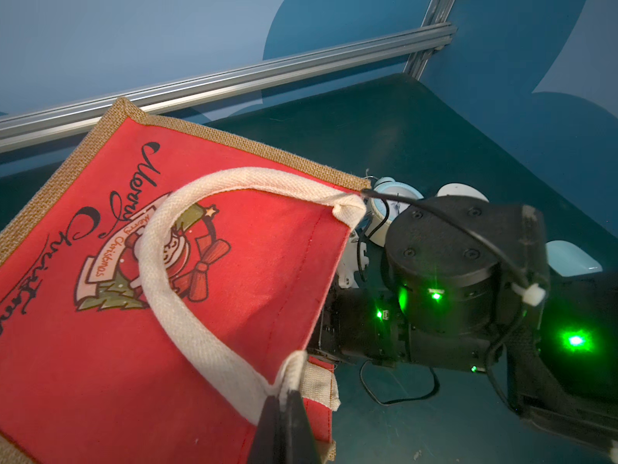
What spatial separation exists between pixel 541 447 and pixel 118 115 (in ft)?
1.760

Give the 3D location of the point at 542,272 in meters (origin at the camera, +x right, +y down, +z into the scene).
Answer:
(0.103, 0.017, 0.127)

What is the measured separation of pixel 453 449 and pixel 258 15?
643 mm

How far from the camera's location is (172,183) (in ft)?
0.639

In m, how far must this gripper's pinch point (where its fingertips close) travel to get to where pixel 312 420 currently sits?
0.077

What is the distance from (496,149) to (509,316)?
1.833ft

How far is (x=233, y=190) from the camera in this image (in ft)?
0.604

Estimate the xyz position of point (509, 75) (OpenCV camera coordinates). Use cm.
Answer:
(39.5, -29.0, 58.9)

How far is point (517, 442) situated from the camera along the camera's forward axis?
29.8 centimetres

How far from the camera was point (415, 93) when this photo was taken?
657 mm

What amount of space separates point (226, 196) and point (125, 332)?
102 millimetres

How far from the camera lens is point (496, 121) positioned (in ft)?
2.060

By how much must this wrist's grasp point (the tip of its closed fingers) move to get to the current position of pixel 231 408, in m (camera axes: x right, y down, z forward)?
(-0.029, 0.027, 0.030)

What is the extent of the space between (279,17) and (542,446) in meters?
0.683

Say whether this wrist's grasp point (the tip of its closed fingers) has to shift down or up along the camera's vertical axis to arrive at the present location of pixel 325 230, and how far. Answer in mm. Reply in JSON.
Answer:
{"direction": "up", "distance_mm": 56}

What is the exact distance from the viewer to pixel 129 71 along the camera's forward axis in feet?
1.337

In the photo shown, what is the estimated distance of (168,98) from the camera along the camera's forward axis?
0.426 metres

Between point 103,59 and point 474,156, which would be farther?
point 474,156

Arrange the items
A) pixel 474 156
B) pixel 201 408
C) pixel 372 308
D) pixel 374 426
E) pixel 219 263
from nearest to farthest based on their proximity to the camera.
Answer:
1. pixel 201 408
2. pixel 219 263
3. pixel 372 308
4. pixel 374 426
5. pixel 474 156

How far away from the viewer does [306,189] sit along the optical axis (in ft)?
0.572

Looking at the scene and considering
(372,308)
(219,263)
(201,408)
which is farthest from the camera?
(372,308)

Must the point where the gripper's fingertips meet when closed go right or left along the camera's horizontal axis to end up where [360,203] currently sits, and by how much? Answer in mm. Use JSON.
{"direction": "right", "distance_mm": 42}

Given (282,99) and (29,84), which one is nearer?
(29,84)

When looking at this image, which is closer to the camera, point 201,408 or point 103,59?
point 201,408

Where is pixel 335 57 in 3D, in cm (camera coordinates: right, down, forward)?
(5.0, -33.0, 55.8)

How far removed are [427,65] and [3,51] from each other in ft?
2.677

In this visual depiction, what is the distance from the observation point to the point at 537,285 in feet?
0.414
